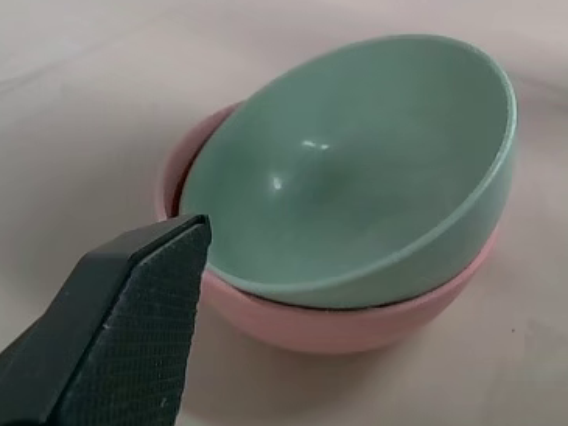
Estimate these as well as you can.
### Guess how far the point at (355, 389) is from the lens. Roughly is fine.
I'd say 236 millimetres.

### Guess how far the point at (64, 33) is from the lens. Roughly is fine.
I'd say 444 millimetres.

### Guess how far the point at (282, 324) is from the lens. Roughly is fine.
I'd say 194 millimetres.

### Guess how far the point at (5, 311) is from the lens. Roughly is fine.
I'd say 268 millimetres.

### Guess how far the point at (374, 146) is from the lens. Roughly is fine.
I'd say 279 millimetres.

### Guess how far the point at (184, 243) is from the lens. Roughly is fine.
I'd say 93 millimetres.

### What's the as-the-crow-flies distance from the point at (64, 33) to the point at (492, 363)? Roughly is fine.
The distance is about 362 millimetres.

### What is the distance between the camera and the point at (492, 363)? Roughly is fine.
242 millimetres.

